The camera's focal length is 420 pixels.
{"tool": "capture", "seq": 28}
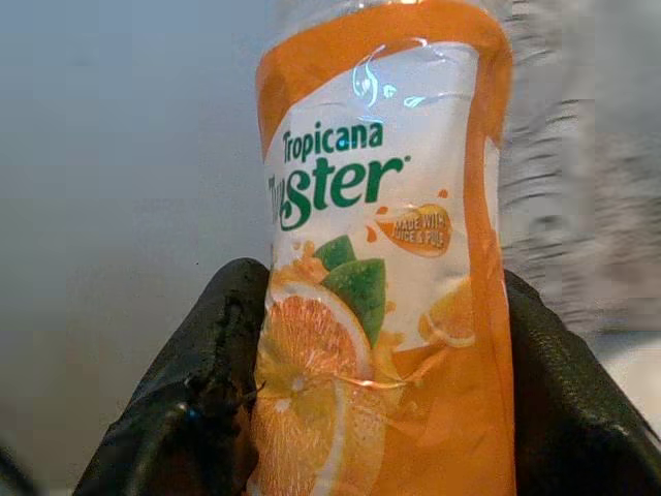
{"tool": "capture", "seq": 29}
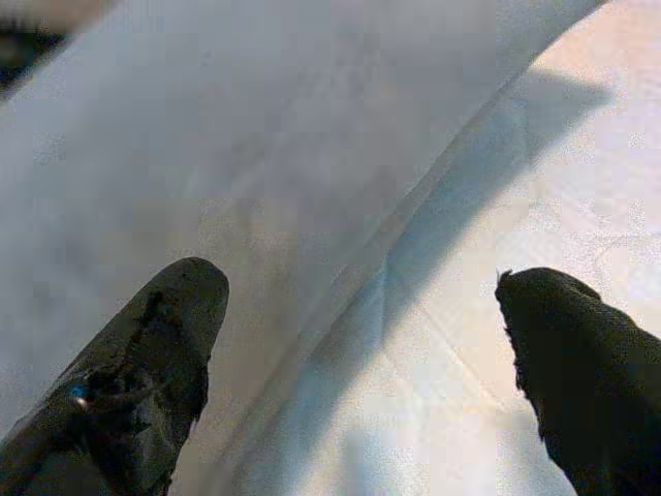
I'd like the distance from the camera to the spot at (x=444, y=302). around 23 cm
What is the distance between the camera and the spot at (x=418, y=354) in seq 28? around 6 cm
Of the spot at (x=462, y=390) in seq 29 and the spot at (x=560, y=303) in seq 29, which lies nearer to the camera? the spot at (x=560, y=303) in seq 29
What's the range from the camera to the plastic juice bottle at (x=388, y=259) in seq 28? around 7 cm
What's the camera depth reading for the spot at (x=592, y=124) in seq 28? around 28 cm
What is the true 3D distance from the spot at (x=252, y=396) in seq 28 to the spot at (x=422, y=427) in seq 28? around 3 cm
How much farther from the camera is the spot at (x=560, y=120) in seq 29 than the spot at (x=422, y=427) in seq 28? 22 cm
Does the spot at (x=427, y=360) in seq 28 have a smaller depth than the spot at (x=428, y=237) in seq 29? yes
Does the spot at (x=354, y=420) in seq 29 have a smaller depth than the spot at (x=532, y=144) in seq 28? yes
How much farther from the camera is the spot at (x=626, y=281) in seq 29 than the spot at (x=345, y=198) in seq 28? 14 cm
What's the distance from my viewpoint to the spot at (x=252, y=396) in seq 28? around 7 cm
